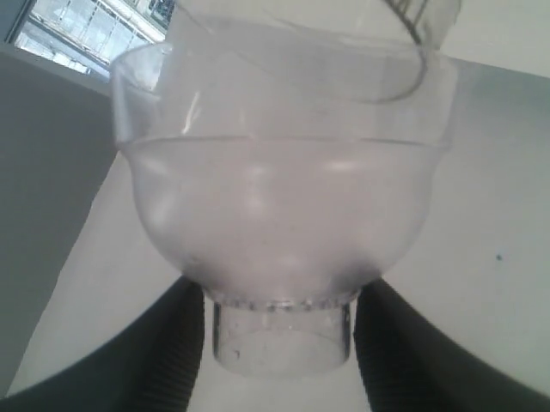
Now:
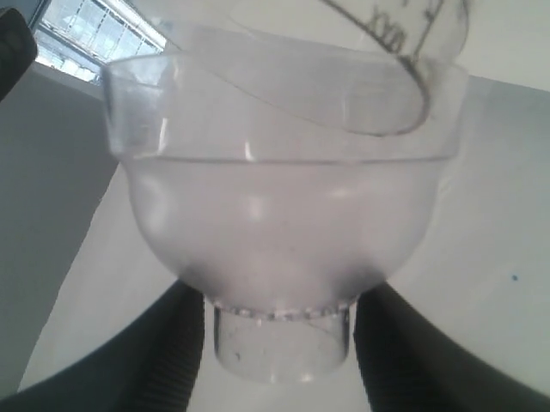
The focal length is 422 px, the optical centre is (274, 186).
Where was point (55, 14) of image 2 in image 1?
[45, 6]
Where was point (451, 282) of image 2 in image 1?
[436, 261]
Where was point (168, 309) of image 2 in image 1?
on the gripper
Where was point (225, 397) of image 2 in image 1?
[216, 376]
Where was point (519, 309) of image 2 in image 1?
[501, 286]
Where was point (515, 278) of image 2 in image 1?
[497, 256]
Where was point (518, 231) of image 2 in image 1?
[501, 211]
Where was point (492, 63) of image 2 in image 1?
[478, 48]
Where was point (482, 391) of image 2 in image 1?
on the gripper
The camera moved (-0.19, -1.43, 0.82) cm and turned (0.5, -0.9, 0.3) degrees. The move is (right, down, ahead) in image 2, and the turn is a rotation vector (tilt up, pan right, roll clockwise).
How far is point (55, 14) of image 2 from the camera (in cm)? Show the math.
Same point in image 1: (45, 6)
Lens distortion: small
Without the rotation = (45, 6) rotated by (-0.5, 0.9, -0.3) degrees = (53, 13)
Parallax in x = 53 - 55 = -2 px, too small to triangulate
Depth: about 163.9 cm
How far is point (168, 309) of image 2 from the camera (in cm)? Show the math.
Same point in image 1: it moves with the camera, so can't triangulate
Depth: about 9.3 cm
